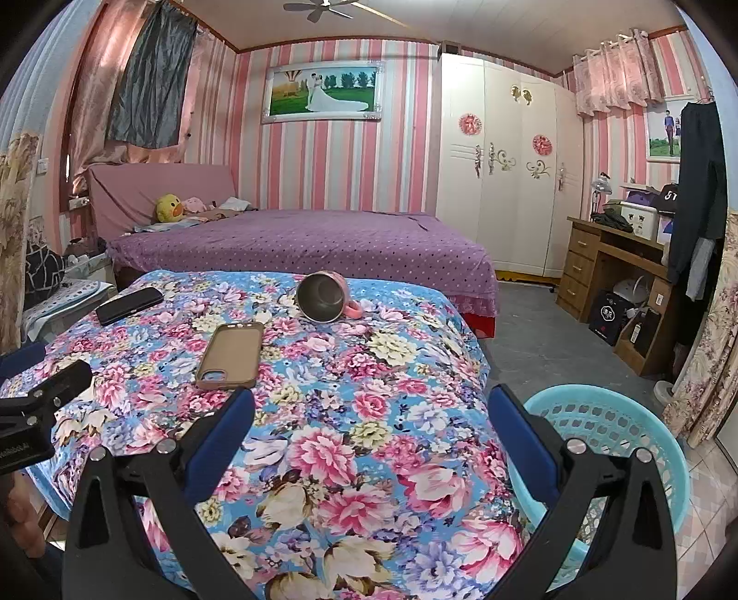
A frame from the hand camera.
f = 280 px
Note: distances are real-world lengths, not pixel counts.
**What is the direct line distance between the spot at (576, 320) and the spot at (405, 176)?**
Straight line: 2.15 m.

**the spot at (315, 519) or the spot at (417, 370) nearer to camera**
The spot at (315, 519), I think.

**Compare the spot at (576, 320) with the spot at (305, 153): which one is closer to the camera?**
The closer one is the spot at (576, 320).

